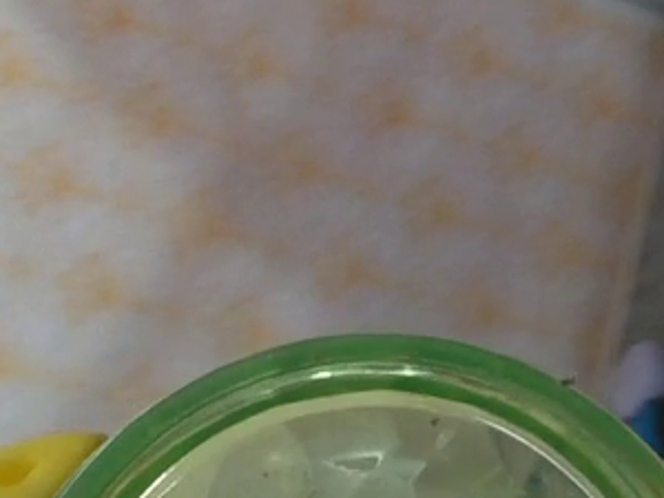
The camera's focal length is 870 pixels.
Q: Compared with the point at (x=195, y=313), is the point at (x=434, y=459) farther from the camera?
A. Yes
B. No
A: B.
Q: Which lies at a shorter distance from the camera: the point at (x=339, y=257) or the point at (x=359, y=359)?
A. the point at (x=359, y=359)
B. the point at (x=339, y=257)
A: A.
Q: The point at (x=625, y=58) — depth?
A. 137.3 cm
B. 78.1 cm
A: B.
Q: Checking: how far is the point at (x=335, y=127) from my camera right now?
A. 131.1 cm
B. 73.0 cm
A: B.
Q: Measure how far the point at (x=335, y=127) and the point at (x=359, y=359) are from each other.
A. 66.1 cm
B. 561.1 cm
C. 275.1 cm
D. 134.9 cm
A: A.
Q: What's the distance to the point at (x=260, y=189) from the camera position?
A. 121.9 cm
B. 25.0 cm
C. 42.3 cm
D. 71.9 cm
A: D.
